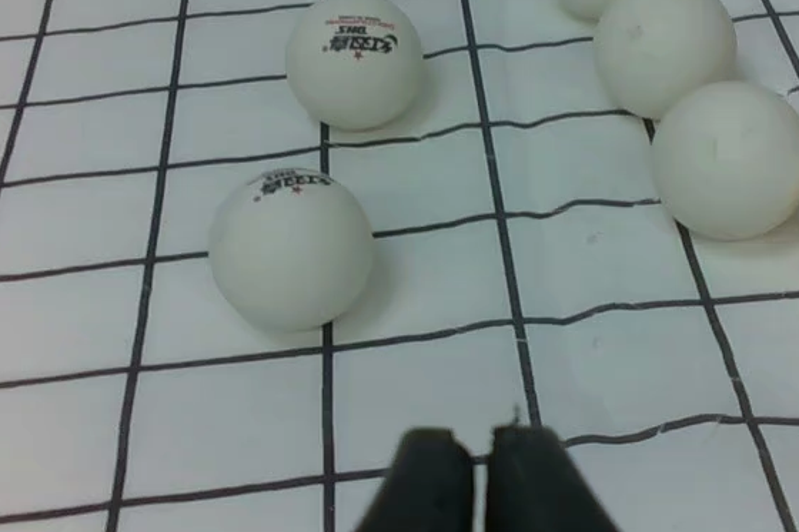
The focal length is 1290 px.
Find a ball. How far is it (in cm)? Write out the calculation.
Position in the image: (732, 144)
Edge pixels: (705, 236), (754, 84)
Span in pixels = √((754 − 705)² + (236 − 84)²) = 160 px
True span ≈ 4.0 cm
Distance from the camera = focal length × true span ÷ span in pixels = 1290 × 4.0 ÷ 160 = 32.2 cm
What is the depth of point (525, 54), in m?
0.40
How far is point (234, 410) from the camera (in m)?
0.31
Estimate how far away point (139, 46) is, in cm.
42.6
